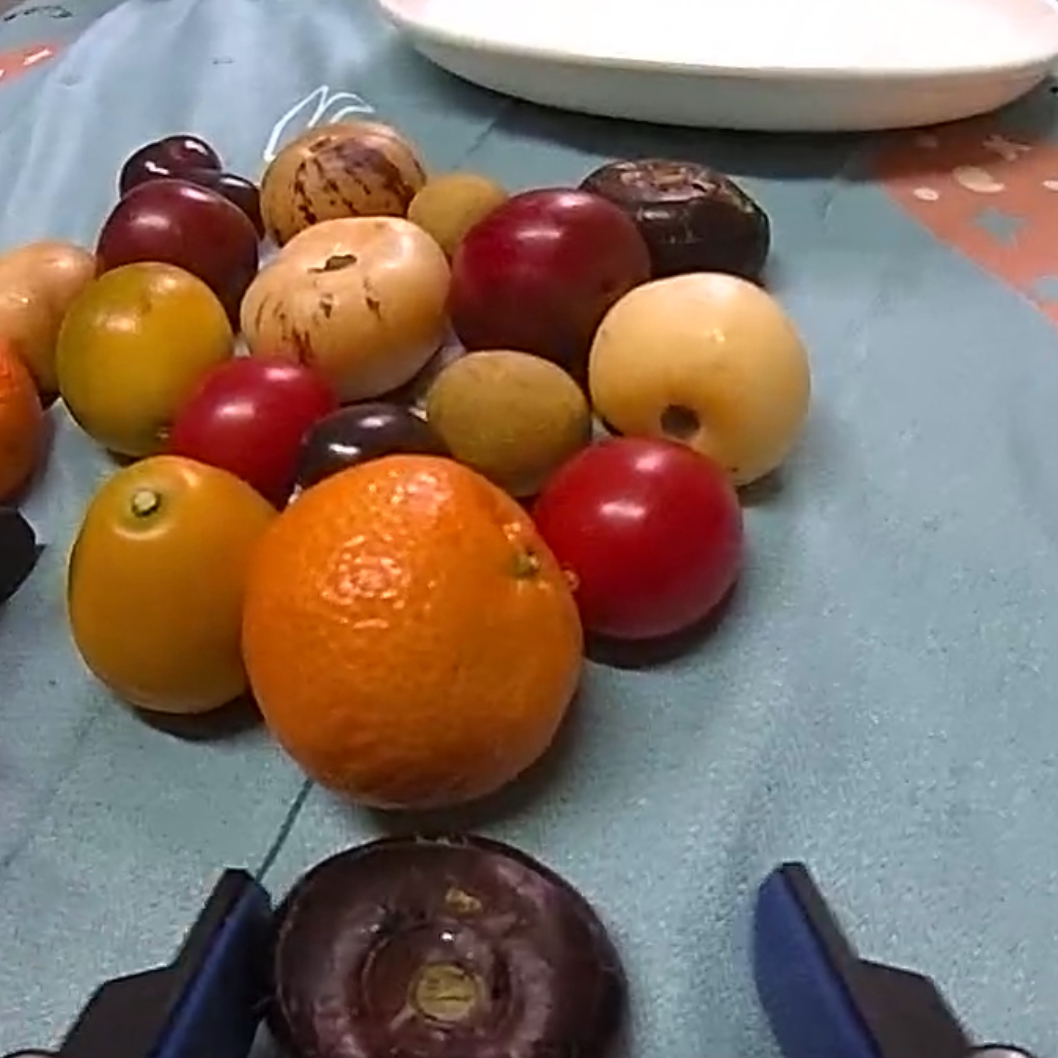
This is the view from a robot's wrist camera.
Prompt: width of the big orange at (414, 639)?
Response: 4.2 centimetres.

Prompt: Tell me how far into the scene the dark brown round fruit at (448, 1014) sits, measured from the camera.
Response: 10.2 centimetres.

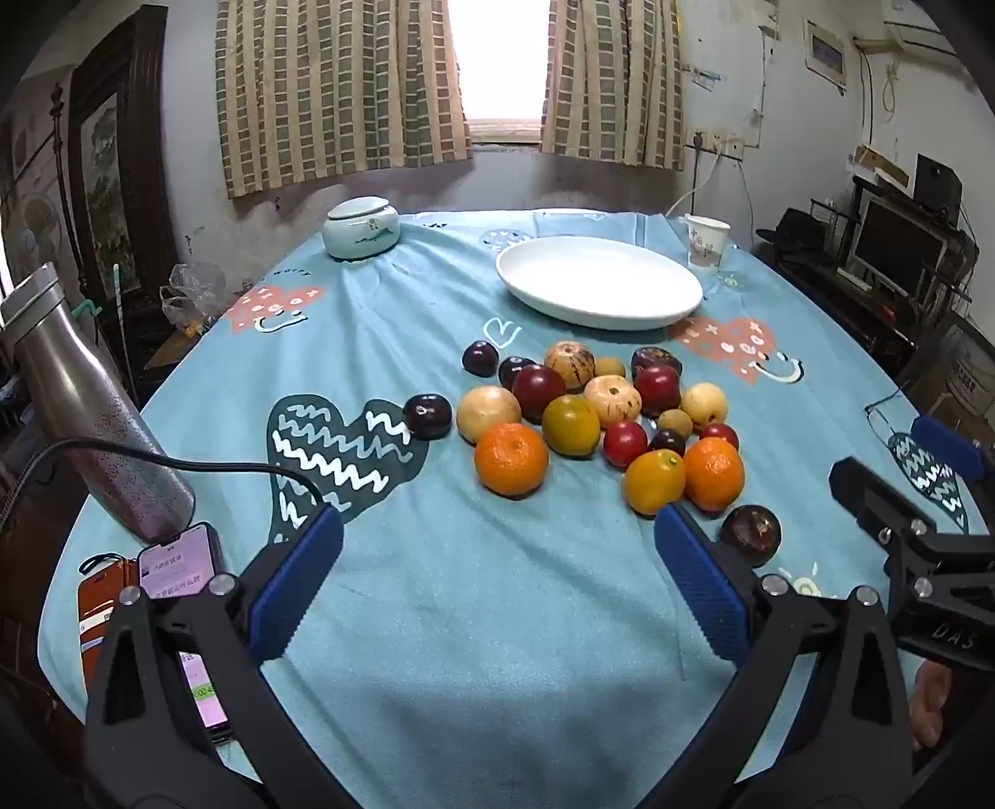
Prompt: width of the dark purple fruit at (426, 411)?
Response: 3.5 centimetres.

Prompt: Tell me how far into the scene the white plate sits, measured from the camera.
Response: 47.6 centimetres.

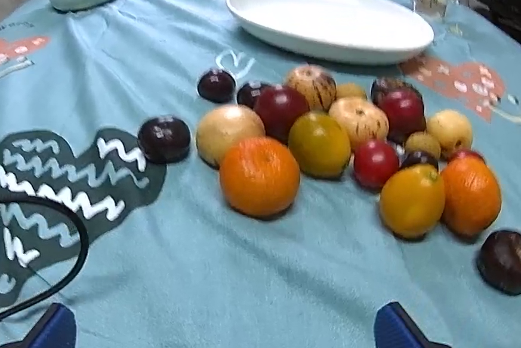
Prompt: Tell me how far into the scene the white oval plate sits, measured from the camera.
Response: 42.8 centimetres.

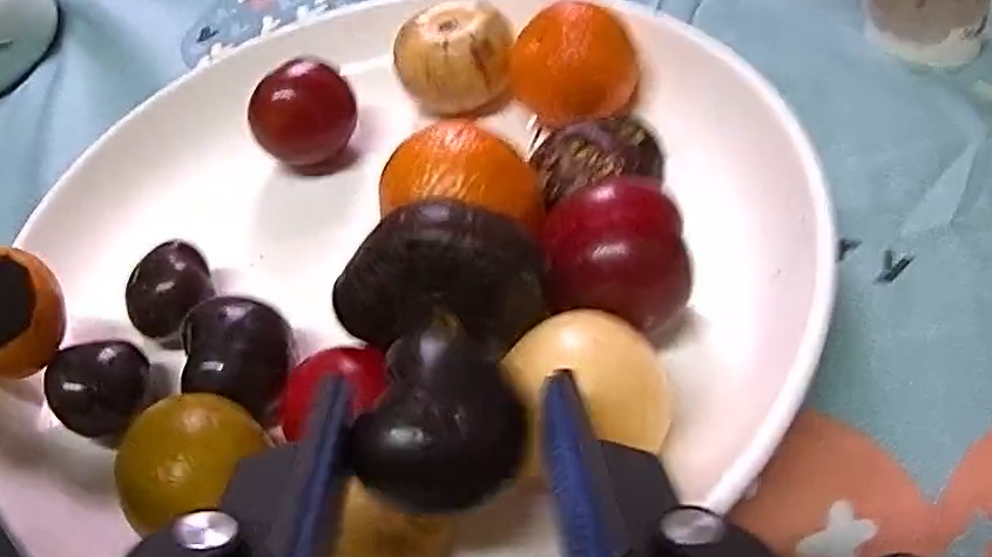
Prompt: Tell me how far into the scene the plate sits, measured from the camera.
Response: 27.1 centimetres.

